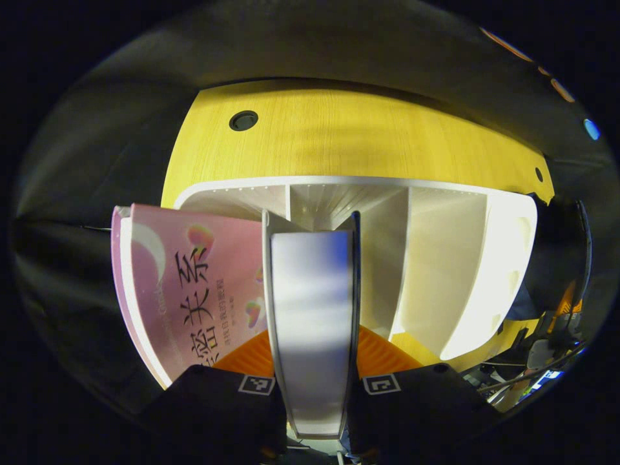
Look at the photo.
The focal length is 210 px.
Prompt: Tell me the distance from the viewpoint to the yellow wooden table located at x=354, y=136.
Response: Around 0.317m.

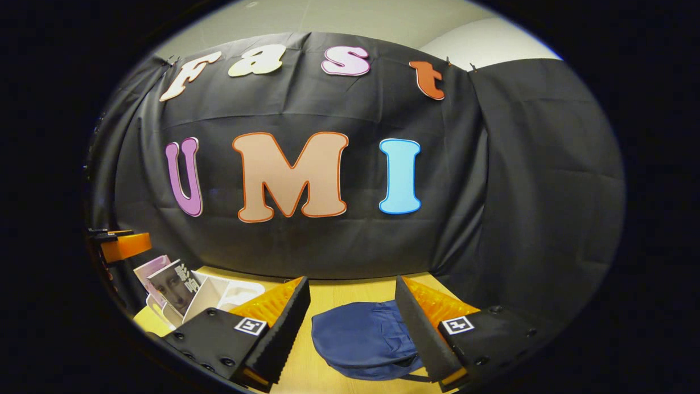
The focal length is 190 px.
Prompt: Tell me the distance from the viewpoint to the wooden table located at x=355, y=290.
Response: Around 0.644m.

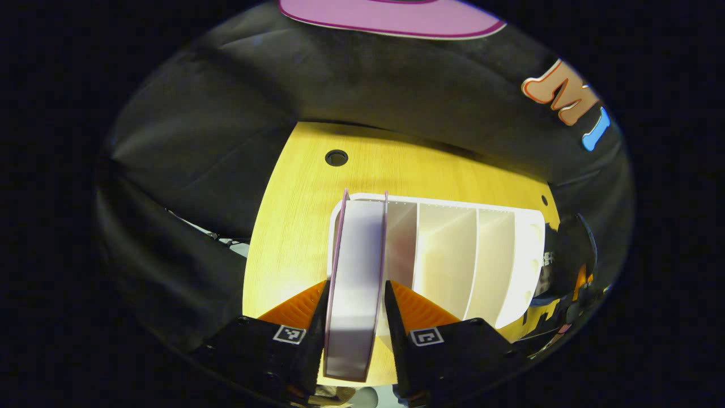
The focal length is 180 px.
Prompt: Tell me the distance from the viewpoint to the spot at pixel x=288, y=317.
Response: Around 0.077m.

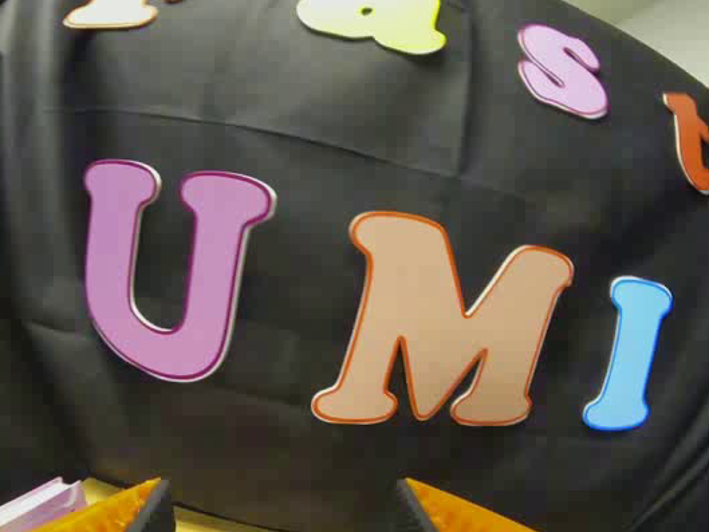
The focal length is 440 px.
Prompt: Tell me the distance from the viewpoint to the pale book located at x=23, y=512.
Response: Around 0.220m.

